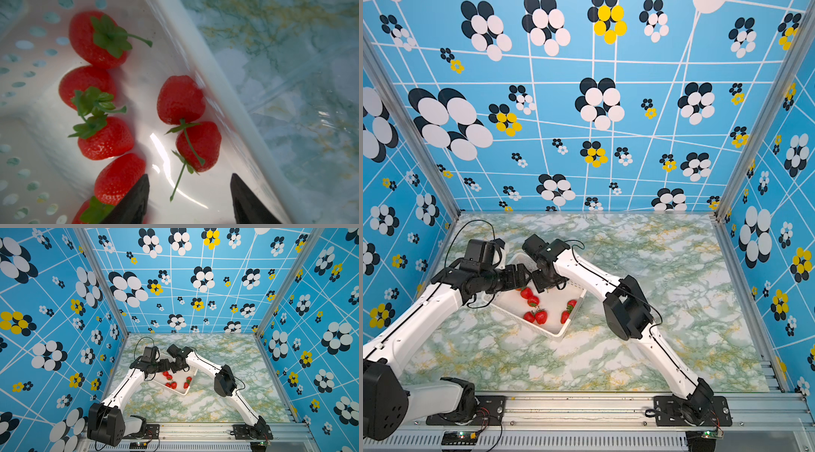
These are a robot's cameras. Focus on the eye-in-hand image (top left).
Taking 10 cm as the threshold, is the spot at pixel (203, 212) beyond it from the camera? yes
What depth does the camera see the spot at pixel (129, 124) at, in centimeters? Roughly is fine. Its depth is about 13 cm.
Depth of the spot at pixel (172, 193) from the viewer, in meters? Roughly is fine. It's about 0.14 m away.
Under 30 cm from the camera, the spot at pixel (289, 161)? yes
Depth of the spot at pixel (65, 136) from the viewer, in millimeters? It's about 140 mm away.
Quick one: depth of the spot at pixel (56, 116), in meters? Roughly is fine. Somewhere near 0.14 m.
